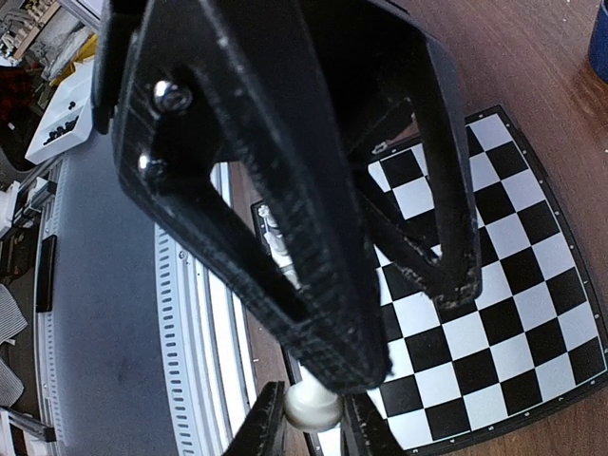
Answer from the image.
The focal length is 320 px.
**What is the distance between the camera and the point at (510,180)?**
Roughly 243 mm

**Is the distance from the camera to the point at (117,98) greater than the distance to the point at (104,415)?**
No

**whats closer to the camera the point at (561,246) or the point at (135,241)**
The point at (561,246)

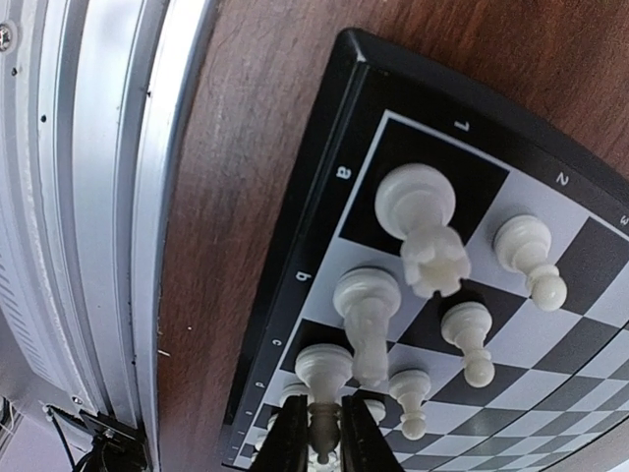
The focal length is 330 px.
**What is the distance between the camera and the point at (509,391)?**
Roughly 118 mm

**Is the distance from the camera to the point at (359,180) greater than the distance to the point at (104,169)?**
No

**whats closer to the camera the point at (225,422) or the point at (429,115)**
The point at (429,115)

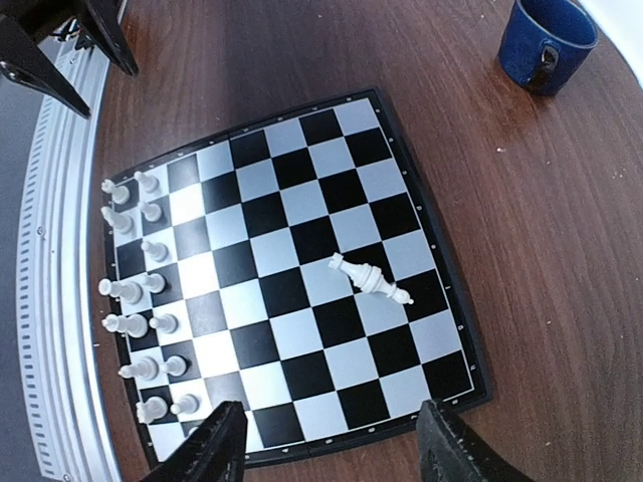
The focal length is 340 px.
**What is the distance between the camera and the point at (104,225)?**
Roughly 276 mm

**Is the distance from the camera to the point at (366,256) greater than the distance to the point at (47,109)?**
No

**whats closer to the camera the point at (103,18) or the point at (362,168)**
The point at (103,18)

